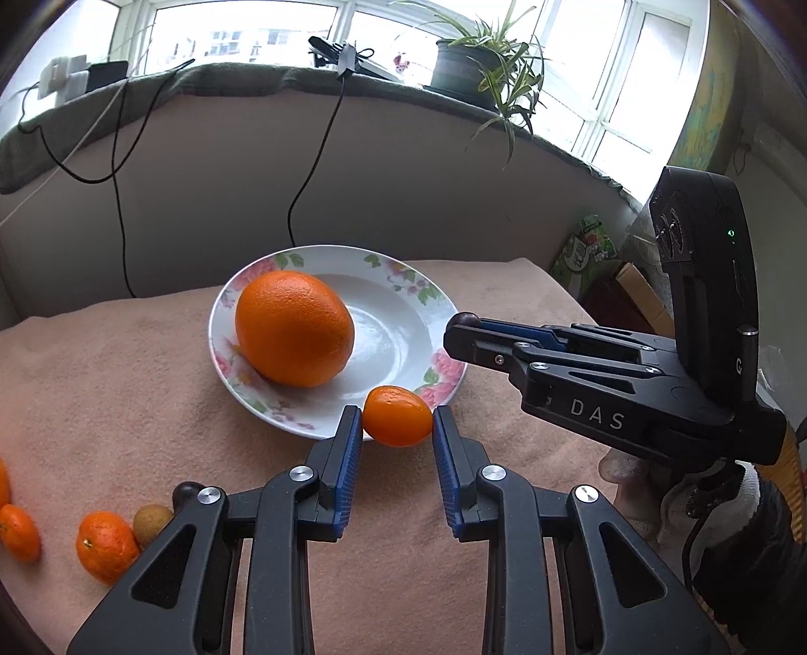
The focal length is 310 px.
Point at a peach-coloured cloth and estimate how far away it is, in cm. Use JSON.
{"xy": [150, 387], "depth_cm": 15.4}
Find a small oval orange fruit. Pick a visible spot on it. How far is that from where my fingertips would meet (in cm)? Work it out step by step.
Where the fingertips would meet: pixel (396, 415), depth: about 13.1 cm
Small oval orange fruit: pixel (396, 417), depth: about 11.1 cm
Forward = object depth - fingertip depth = 11.1 - 13.1 = -2.0 cm
Right of the fingertips: about 0.0 cm
Down from the fingertips: about -0.4 cm
Distance = sqrt(forward^2 + right^2 + down^2) = sqrt((-2.0)^2 + 0.0^2 + (-0.4)^2) = 2.0 cm
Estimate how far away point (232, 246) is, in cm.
34.7
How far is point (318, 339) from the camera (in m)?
0.16
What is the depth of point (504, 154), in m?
0.44
